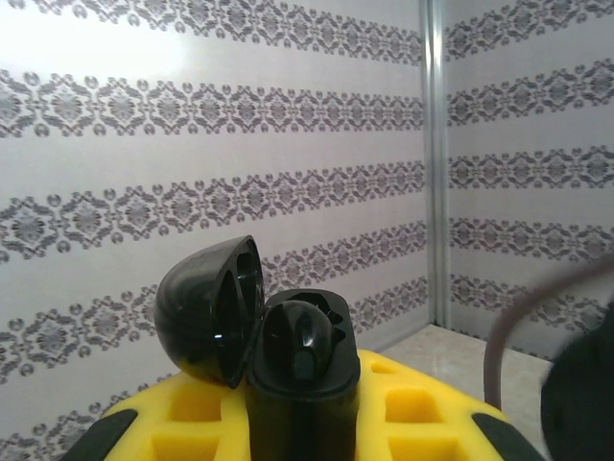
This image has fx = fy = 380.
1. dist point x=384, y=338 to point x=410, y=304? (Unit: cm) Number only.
10.5
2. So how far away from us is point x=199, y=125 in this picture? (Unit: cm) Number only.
53.5
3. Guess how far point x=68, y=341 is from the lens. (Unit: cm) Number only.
45.7
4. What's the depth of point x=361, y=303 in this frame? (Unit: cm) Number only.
76.4
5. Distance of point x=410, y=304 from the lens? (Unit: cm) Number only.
86.3
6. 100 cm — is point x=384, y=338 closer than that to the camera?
yes
